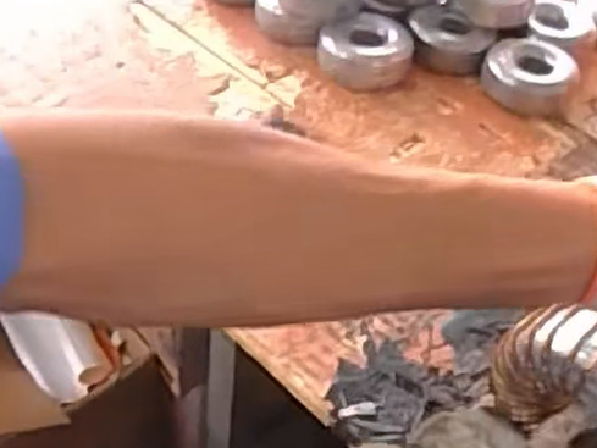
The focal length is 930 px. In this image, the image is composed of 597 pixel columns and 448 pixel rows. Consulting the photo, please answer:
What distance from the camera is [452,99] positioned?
2.397ft

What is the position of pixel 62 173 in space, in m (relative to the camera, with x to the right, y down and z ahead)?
(-0.086, -0.019, 0.340)

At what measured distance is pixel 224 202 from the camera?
0.354m

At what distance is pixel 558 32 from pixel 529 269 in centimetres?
44.9

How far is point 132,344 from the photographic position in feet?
3.622

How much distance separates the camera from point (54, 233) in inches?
13.36

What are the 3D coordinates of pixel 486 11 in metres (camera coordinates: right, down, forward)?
(0.153, -0.173, 0.745)

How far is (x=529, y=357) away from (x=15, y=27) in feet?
1.816

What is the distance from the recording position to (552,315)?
35.7 cm

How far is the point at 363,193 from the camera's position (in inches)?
14.71

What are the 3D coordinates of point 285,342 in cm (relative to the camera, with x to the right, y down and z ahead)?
(-0.8, 6.9, 55.8)

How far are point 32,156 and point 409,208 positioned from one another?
14.8 cm

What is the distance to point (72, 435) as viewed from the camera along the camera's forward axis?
3.355 ft

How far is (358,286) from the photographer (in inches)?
14.92

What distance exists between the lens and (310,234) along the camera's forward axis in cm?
36.6
